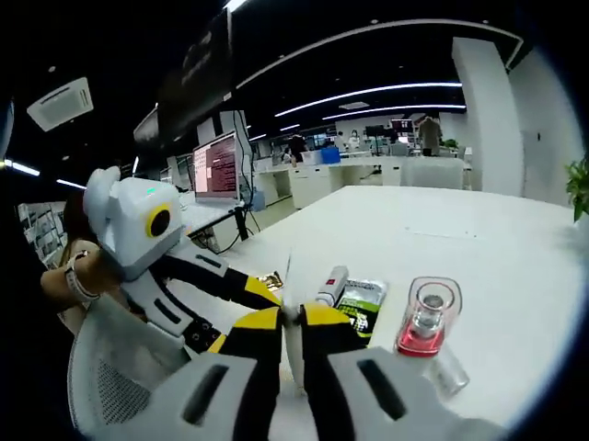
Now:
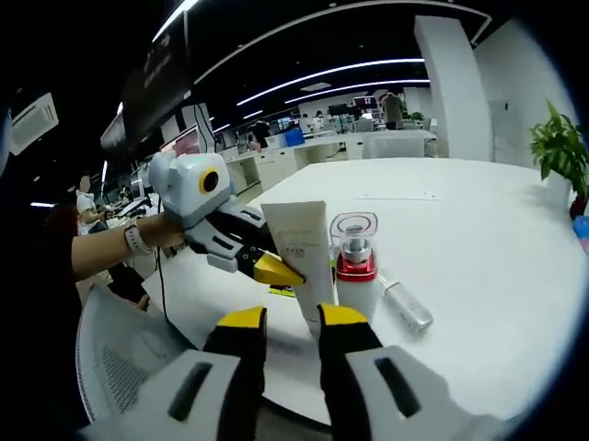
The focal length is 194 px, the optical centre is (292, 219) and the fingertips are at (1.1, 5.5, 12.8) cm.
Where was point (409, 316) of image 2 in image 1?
[447, 377]
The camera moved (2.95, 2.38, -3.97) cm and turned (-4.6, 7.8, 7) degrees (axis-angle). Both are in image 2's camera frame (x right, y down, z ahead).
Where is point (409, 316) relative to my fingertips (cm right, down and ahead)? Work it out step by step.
Match in image 1: (447, 377)
Lens distortion: too large to triangulate
Depth by eye ≈ 18.2 cm
Right of the camera ≈ 14.2 cm
Down from the camera ≈ 11.8 cm
Offset = (right, down, depth) - fingertips = (14.2, 11.8, 18.2) - (1.1, 5.5, 12.8) = (13.1, 6.3, 5.4) cm
Between the fingers? no
